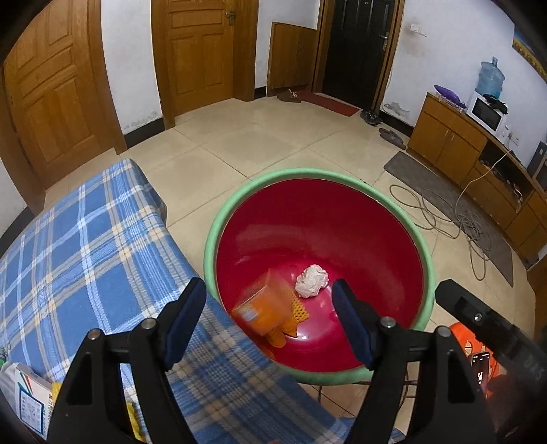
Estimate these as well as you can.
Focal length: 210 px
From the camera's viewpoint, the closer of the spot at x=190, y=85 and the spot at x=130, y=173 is the spot at x=130, y=173.
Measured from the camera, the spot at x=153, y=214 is 7.6 inches away.
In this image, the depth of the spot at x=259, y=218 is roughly 10.7 inches.
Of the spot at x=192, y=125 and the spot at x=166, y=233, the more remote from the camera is the spot at x=192, y=125.
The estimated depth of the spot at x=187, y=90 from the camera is 60.2 inches.
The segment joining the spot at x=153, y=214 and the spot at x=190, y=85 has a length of 76.0 inches.
